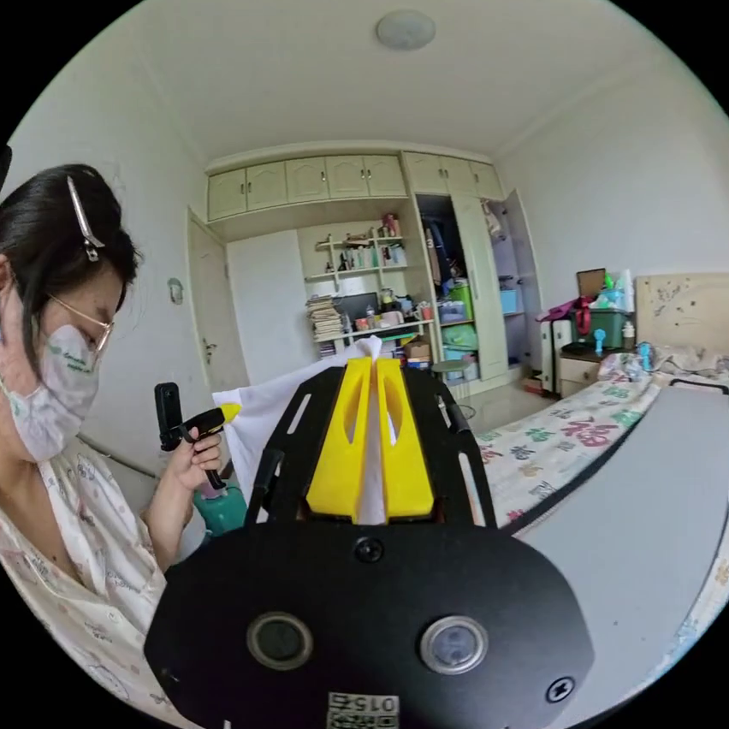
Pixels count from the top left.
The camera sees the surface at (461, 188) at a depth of 2.80 m.
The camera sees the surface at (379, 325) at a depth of 3.04 m.
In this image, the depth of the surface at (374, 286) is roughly 3.54 m.
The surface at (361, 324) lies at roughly 3.15 m from the camera.
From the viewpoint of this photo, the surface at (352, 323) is 3.32 m away.
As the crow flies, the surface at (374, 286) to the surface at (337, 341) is 1.14 m.
